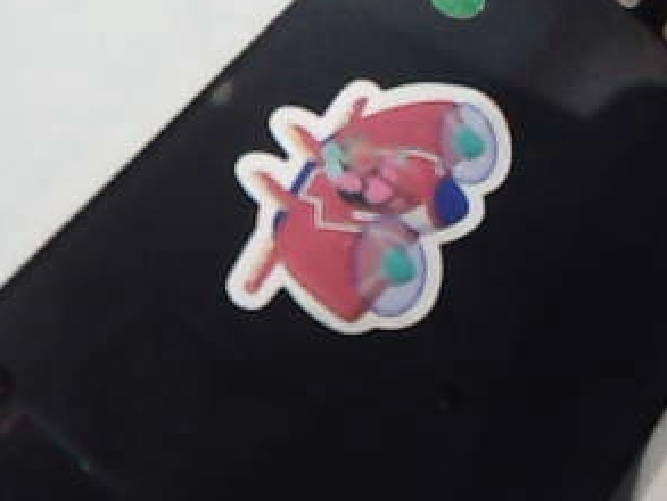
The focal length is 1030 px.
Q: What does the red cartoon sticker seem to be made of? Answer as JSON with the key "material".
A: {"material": "paper or thin plastic"}
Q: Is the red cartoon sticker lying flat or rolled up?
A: Lying flat
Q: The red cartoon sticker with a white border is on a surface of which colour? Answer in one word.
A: Black
Q: In the real world, how wide is the cartoon sticker at (x=369, y=203)?
A: 1.4 inches.
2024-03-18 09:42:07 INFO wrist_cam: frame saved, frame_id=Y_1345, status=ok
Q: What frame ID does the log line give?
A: The frame ID in the log line is Y_1345.
